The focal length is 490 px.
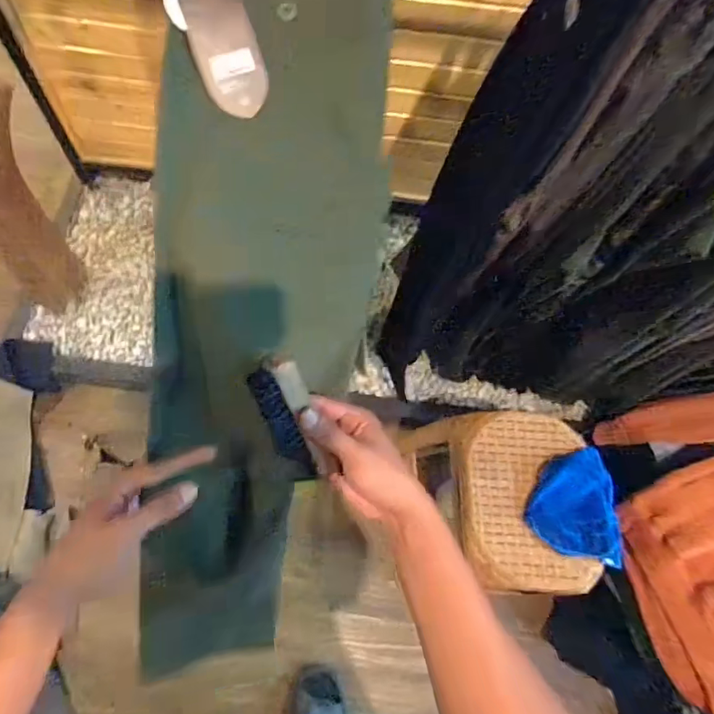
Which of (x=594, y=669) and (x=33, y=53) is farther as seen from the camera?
(x=594, y=669)

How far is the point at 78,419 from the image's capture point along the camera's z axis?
1291 mm

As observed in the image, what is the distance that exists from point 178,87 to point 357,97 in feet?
0.651

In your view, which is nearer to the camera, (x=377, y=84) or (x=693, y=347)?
(x=377, y=84)

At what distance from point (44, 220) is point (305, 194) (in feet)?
2.825

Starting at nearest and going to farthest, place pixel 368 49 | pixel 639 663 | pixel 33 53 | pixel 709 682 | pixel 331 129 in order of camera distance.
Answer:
pixel 368 49 < pixel 331 129 < pixel 709 682 < pixel 33 53 < pixel 639 663

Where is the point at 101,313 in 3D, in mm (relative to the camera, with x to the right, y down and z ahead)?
(-729, -125, 1326)

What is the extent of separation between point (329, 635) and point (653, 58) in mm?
1282

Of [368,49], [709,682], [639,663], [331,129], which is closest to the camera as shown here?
[368,49]

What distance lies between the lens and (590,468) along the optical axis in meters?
0.956

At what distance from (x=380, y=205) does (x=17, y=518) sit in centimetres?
119.6

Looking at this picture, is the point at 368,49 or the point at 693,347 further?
the point at 693,347

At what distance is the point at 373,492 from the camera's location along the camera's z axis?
0.445 metres

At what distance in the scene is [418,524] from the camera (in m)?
0.446

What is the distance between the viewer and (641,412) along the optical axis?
1.260 metres

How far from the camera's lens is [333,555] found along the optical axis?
125.8cm

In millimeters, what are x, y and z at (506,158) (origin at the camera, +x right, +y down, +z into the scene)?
(216, -293, 715)

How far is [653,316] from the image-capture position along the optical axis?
0.962m

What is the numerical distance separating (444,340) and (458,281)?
0.162 meters

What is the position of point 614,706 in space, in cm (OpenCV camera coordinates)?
(59.1, 80.6, 127.8)

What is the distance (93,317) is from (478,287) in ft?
3.416

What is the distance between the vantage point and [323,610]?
124.9 centimetres

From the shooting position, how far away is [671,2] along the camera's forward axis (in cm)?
45.2
